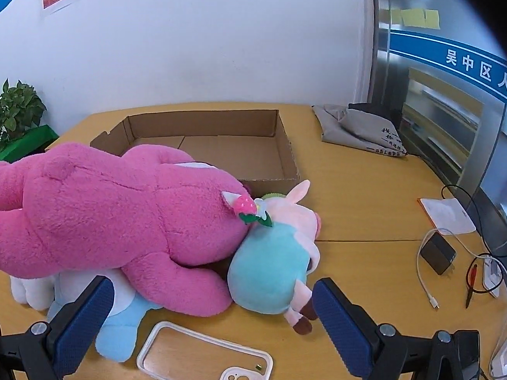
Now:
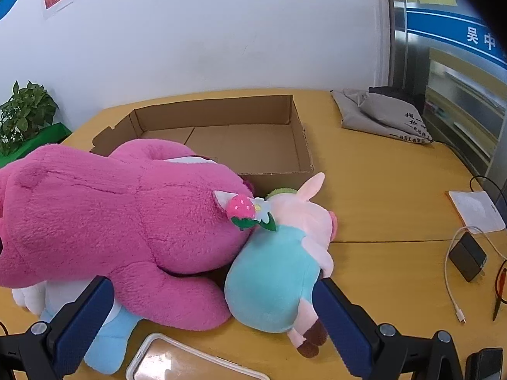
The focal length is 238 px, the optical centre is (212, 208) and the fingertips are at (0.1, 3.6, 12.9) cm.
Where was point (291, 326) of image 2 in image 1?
[288, 305]
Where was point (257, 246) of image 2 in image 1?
[257, 239]
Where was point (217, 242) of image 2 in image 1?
[224, 235]
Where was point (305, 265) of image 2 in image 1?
[298, 254]
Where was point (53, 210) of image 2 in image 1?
[84, 201]
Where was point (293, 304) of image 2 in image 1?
[289, 286]
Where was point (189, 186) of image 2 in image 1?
[202, 187]
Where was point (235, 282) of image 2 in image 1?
[238, 271]
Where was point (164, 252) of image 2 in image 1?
[179, 243]
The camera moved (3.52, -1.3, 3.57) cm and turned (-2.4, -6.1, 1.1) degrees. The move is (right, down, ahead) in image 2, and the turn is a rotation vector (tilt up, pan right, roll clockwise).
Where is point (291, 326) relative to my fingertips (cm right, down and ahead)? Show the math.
Same point in image 1: (288, 305)
Lens distortion: too large to triangulate
Estimated depth ~ 17.9 cm
Right of the camera ~ 6.9 cm
Down from the camera ~ 10.2 cm
Offset = (right, down, depth) - fingertips = (6.9, 10.2, 17.9) - (0.1, 3.6, 12.9) = (6.8, 6.6, 5.0) cm
If I closed now, would that point be between the fingertips? no
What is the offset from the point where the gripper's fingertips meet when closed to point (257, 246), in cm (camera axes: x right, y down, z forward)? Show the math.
Same point in image 1: (257, 239)
Lens distortion: small
Corrected for the turn = (257, 239) rotated by (2.4, 6.1, -1.1) degrees = (284, 228)
Disparity in x = 284 - 257 = 27 px
Pixels from centre = 284 - 212 = 72 px
Depth = (focal length * move right - pixels from centre * move ahead) / disparity = (238 * 3.52 - 72 * 3.57) / 27 = (837.76 - 257.04) / 27 = 580.72 / 27 = 21.5 cm
Right of the camera ~ 4.2 cm
Down from the camera ~ 3.6 cm
Offset = (right, down, depth) - fingertips = (4.2, 3.6, 21.5) - (0.1, 3.6, 12.9) = (4.1, 0.0, 8.6) cm
If I closed now, would that point be between the fingertips? no
